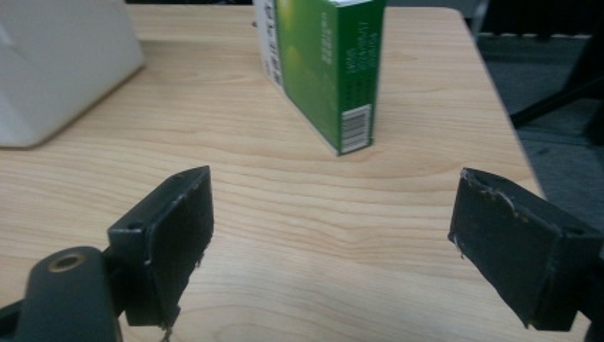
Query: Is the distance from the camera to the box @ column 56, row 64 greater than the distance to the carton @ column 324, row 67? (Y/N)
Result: Y.
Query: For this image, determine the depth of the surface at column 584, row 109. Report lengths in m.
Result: 1.294 m.
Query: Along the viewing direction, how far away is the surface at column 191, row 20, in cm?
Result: 45.3 cm.
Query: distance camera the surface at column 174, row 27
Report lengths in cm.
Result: 43.0 cm.
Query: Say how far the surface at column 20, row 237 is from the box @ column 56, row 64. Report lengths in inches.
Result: 5.3 in.
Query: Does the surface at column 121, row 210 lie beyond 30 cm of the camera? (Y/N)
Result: N.
